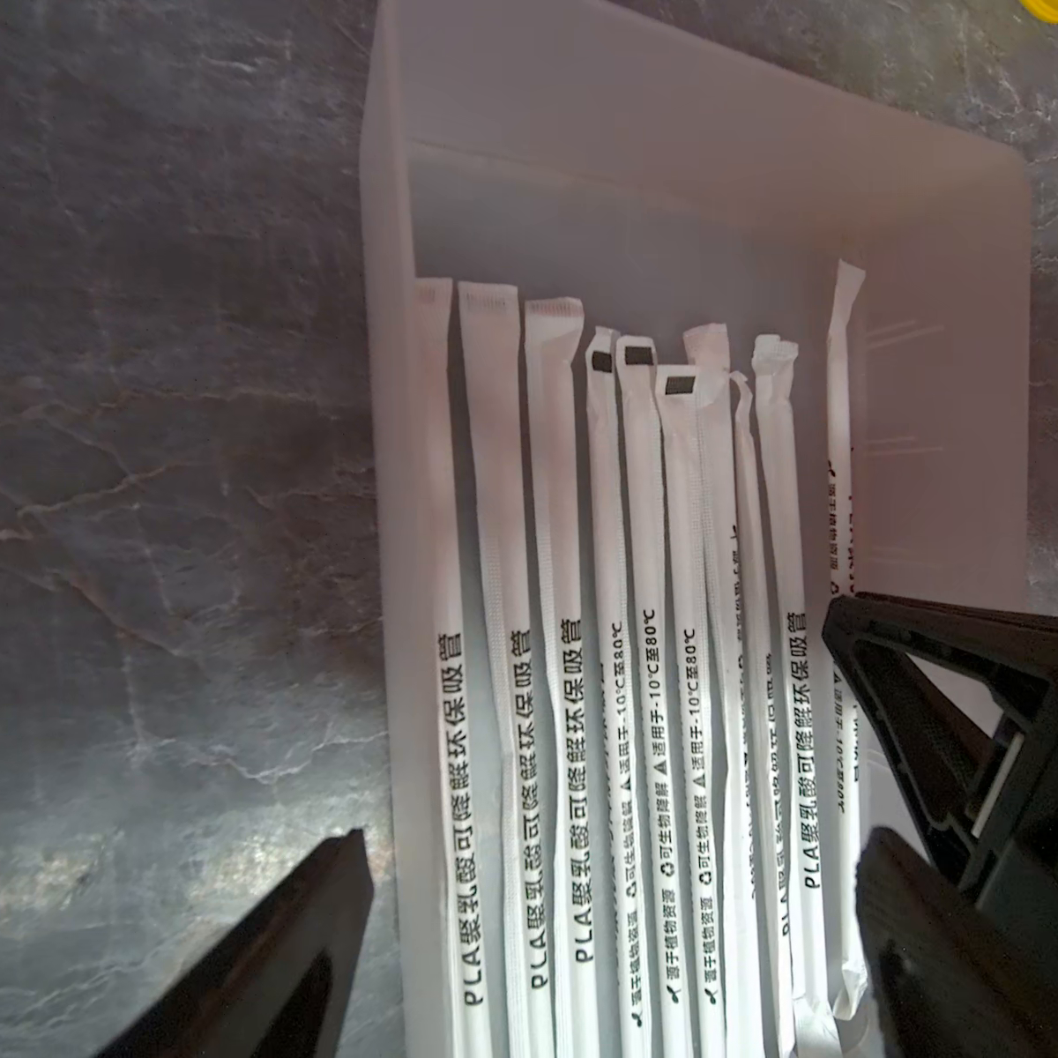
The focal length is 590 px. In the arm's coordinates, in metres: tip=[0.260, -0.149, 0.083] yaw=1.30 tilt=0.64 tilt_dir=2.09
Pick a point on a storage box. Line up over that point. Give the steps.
Storage box: at (593, 160)
Where the gripper would land: (489, 722)
Gap right in the image ≈ 0.030 m
Gap up in the image ≈ 0.141 m
Image right, in the arm's axes = (cos(yaw), sin(yaw)) = (cos(1.30), sin(1.30)) = (0.267, 0.964)
Image up, in the arm's axes = (-sin(yaw), cos(yaw)) = (-0.964, 0.267)
Move = gap right × image right + gap up × image up = 0.030 × (0.267, 0.964) + 0.141 × (-0.964, 0.267) = (-0.128, 0.067) m
Target = tip + move = (0.260, -0.149) + (-0.128, 0.067) = (0.132, -0.082) m
Distance to move = √((-0.128)² + 0.067²) = 0.144 m
Lined up to begin with (within 0.02 m)? 0.144 ≥ 0.02, so no
